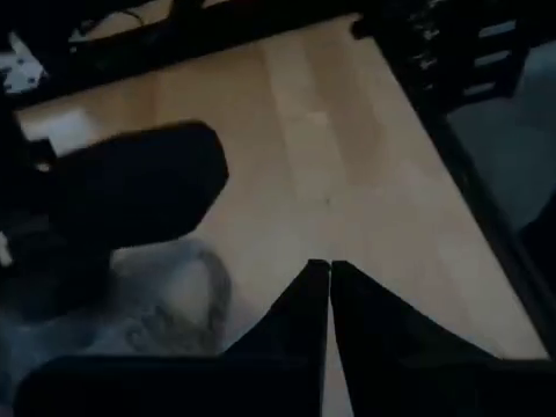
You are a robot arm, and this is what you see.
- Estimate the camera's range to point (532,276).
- 230 mm
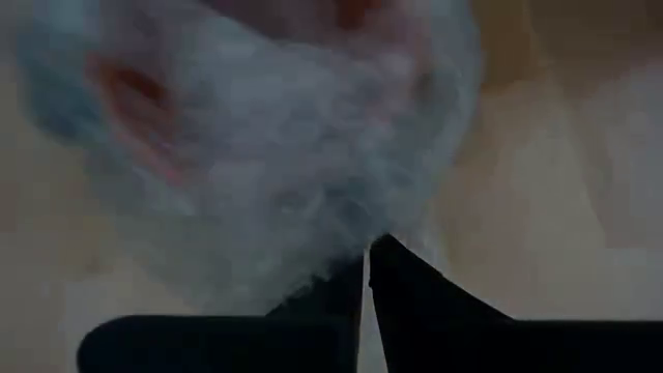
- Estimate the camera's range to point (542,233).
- 179 mm
